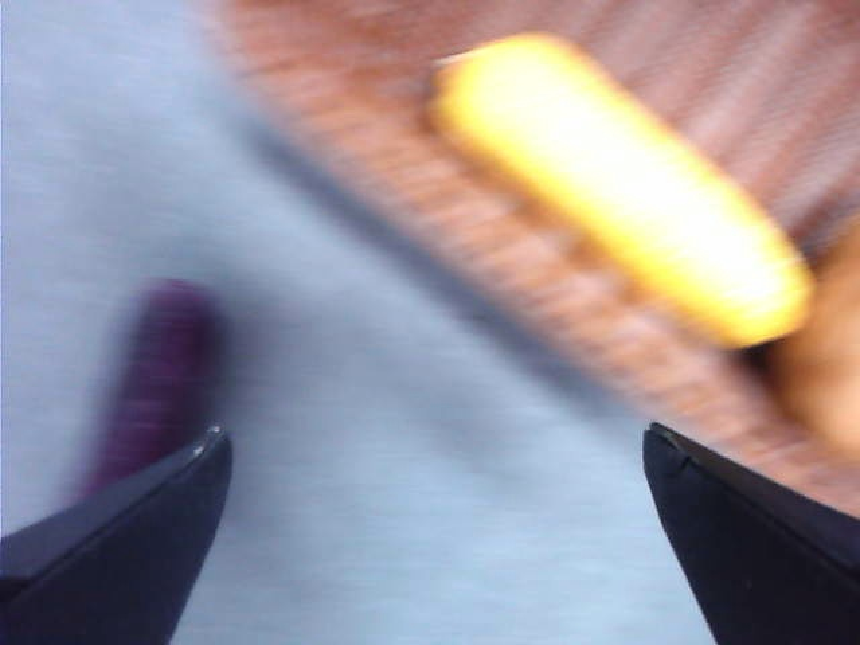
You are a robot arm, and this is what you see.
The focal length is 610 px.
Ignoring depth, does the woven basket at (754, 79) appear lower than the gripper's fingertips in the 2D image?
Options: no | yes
no
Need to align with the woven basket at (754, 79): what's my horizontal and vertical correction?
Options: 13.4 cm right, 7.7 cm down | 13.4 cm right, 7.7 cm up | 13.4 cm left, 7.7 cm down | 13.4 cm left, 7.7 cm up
13.4 cm right, 7.7 cm up
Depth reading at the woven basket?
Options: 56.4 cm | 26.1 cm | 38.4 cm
26.1 cm
